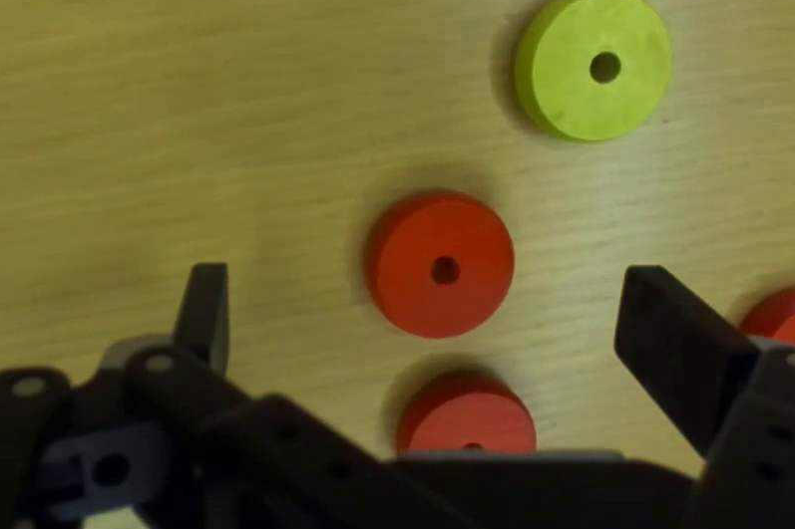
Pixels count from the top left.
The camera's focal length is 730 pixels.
distance from the orange disc at pixel (438, 248) to the red disc at pixel (465, 412) is roughly 1.9 inches
Relative to the camera, the yellow disc at pixel (593, 54) sits at a depth of 6.7 inches.
The orange disc at pixel (438, 248) is approximately 1.4 inches in width.
The red disc at pixel (465, 412) lies at roughly 7.5 inches from the camera.
